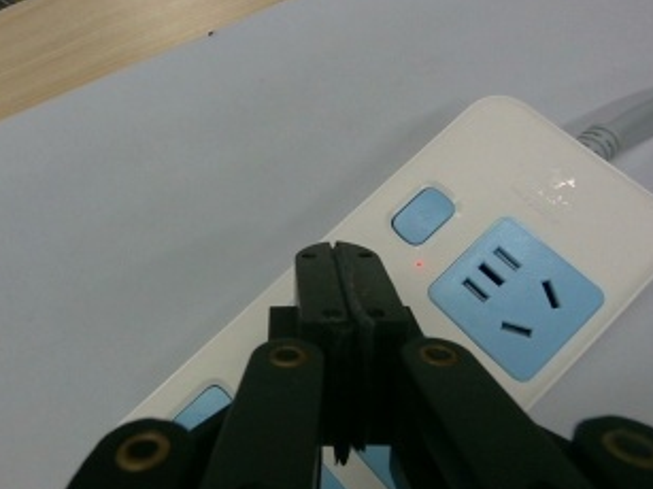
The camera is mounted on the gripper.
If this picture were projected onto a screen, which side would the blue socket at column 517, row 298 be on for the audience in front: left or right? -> right
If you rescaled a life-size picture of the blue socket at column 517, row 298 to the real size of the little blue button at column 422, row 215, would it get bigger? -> no
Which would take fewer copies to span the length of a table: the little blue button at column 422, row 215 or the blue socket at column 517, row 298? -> the blue socket
